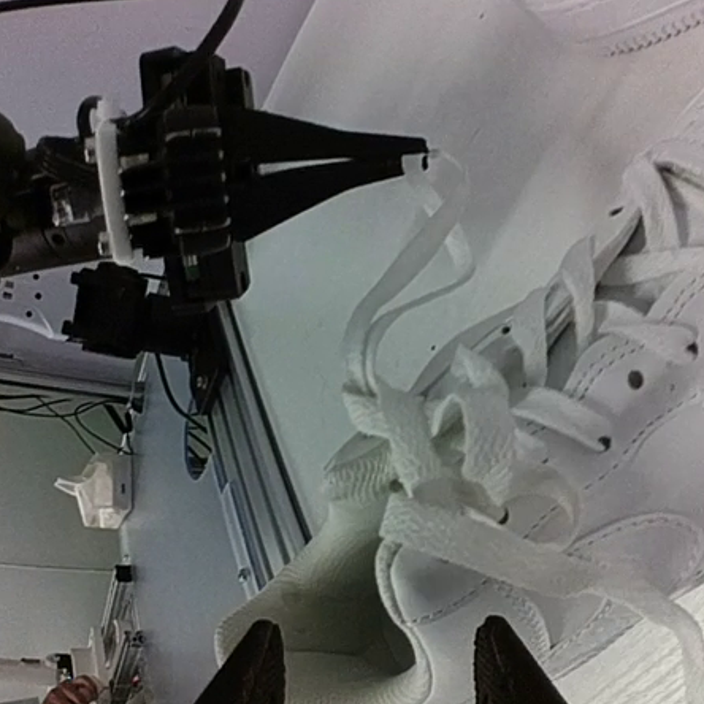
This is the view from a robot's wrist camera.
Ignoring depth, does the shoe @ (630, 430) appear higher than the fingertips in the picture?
yes
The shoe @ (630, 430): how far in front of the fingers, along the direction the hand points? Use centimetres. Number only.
2.5
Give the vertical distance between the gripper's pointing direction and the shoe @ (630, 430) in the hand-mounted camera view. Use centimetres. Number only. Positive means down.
-3.0
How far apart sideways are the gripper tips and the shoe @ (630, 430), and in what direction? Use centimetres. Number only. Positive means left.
-4.9
